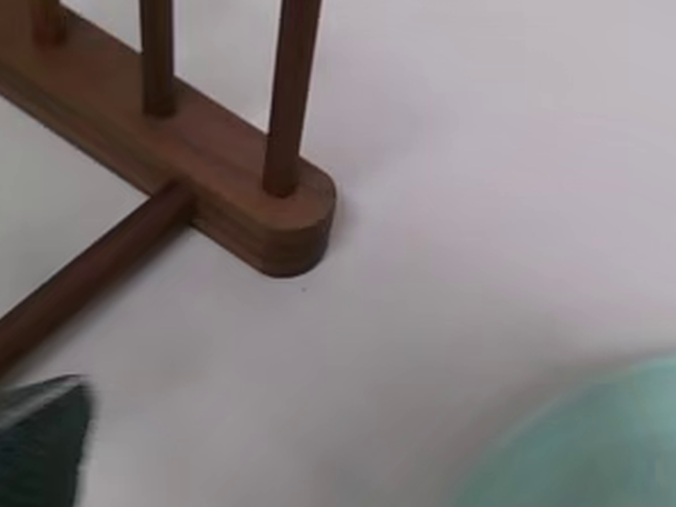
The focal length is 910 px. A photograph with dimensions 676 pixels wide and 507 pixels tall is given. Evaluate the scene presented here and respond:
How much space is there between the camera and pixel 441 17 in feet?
0.97

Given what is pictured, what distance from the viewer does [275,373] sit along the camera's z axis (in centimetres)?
21.0

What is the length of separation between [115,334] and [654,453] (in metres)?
0.13

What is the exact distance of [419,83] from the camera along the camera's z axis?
276 millimetres

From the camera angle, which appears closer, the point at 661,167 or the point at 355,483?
the point at 355,483

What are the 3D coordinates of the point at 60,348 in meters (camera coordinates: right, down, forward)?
(-0.064, 0.022, 0.207)

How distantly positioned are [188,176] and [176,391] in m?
0.05

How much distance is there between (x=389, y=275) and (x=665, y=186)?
9.0cm

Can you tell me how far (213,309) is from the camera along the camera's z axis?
0.22 meters

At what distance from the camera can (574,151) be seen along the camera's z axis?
0.27m

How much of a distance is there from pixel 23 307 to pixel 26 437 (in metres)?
0.12

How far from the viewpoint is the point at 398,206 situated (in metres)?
0.25

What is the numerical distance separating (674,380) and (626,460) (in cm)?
2.2

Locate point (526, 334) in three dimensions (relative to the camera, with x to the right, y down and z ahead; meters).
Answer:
(0.047, 0.020, 0.225)

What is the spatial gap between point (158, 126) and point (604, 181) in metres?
0.12

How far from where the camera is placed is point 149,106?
9.05 inches

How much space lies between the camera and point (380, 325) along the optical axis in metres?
0.22

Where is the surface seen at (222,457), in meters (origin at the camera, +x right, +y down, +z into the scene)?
(-0.025, 0.045, 0.194)

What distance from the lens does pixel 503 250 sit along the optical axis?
24.1cm
